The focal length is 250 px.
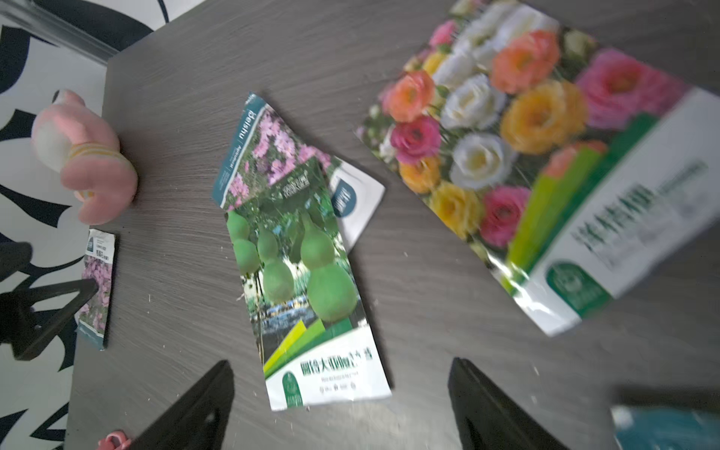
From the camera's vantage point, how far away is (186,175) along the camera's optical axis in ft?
1.061

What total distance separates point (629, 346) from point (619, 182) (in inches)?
2.86

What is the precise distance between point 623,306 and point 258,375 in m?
0.261

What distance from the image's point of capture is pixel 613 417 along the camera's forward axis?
119 millimetres

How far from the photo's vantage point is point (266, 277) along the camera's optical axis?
0.766ft

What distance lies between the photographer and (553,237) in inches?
5.20

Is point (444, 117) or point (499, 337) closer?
point (499, 337)

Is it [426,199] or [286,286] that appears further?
[286,286]

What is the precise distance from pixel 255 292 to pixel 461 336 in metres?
0.177

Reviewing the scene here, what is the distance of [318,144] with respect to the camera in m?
0.223

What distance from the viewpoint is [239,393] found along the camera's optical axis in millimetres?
86

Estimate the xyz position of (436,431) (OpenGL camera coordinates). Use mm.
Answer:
(56, -119, -157)

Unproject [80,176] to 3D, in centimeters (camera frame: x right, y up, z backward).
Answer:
(-33.1, 5.9, -31.2)

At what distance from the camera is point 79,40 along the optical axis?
1.509 ft

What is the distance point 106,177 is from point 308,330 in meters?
0.336

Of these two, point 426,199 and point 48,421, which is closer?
point 426,199

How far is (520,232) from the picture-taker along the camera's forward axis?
0.457ft
